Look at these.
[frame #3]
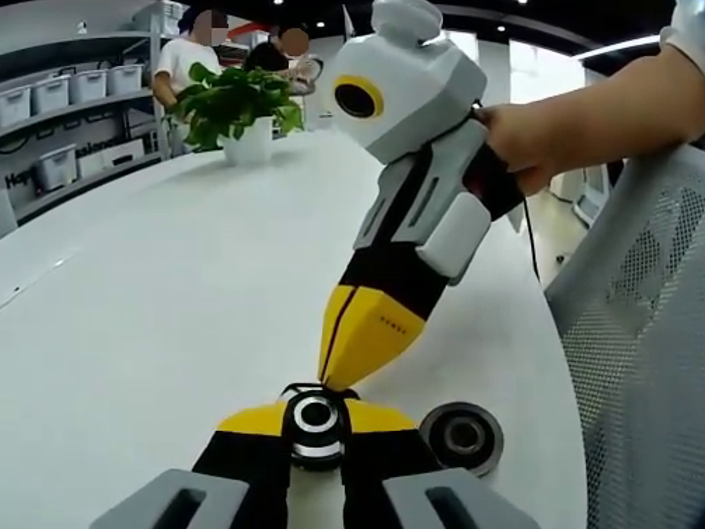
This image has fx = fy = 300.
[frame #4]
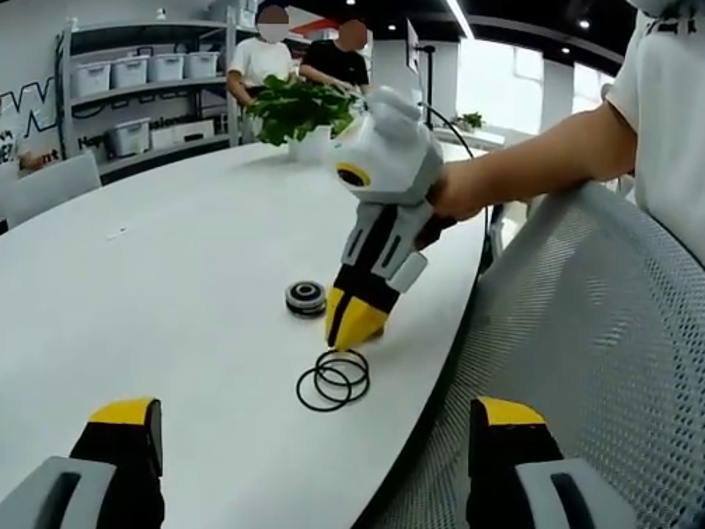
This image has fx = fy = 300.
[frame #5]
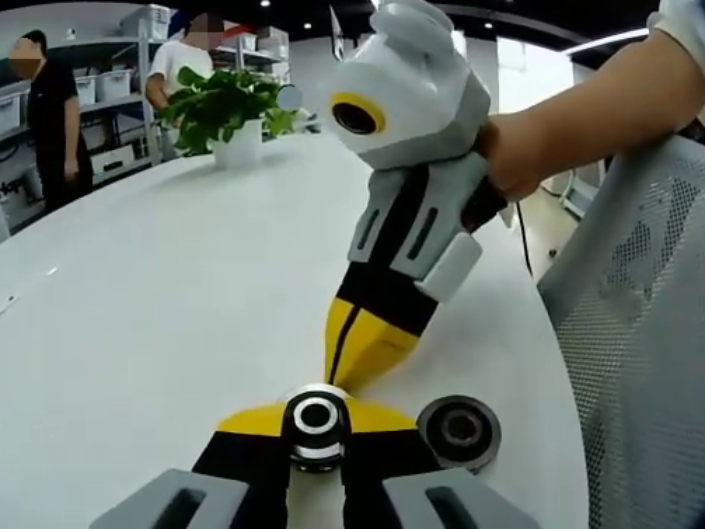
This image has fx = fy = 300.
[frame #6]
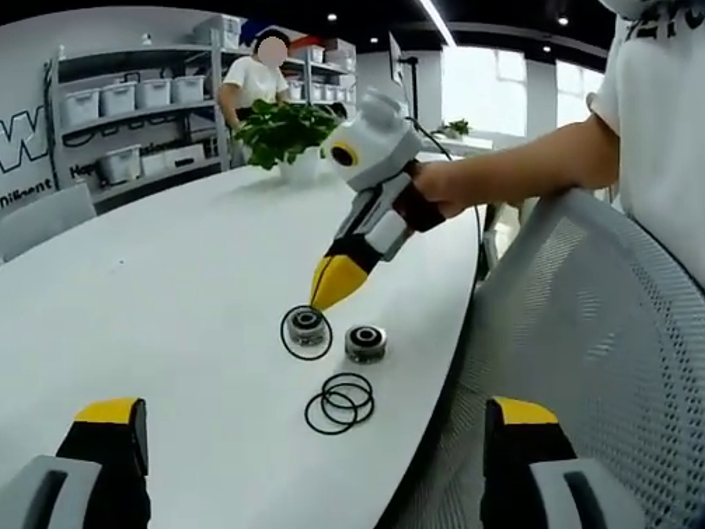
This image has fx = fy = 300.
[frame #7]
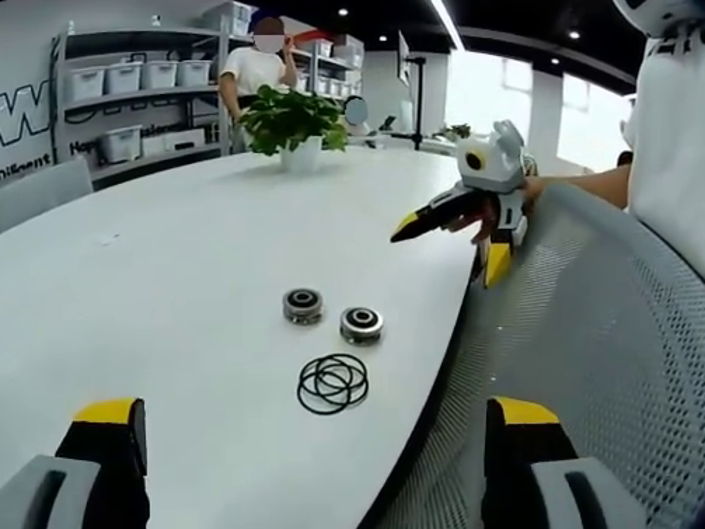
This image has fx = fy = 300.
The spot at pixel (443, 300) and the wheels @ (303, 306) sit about 174 mm from each other.
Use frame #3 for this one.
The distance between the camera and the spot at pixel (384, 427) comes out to 89 mm.
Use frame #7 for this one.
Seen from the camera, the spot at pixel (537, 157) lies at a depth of 4478 mm.
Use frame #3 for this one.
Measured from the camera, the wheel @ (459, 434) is 109 mm away.
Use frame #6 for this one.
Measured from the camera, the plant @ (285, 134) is 846 mm away.
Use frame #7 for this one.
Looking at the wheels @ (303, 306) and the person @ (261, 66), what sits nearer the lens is the wheels.
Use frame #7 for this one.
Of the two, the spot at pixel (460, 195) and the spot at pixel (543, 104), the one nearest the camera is the spot at pixel (460, 195).
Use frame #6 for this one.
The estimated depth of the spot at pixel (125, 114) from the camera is 1440 mm.
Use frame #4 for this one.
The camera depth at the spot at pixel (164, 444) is 155 mm.
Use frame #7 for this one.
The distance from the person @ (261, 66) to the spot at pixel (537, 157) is 5041 mm.
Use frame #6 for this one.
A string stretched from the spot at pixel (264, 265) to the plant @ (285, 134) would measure 570 mm.
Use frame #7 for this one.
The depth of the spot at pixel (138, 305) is 290 mm.
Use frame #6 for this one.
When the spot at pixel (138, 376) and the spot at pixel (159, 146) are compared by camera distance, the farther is the spot at pixel (159, 146).
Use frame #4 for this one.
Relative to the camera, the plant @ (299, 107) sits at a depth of 807 mm.
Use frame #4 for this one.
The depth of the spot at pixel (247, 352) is 246 mm.
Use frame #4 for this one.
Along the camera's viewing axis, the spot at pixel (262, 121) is 853 mm out.
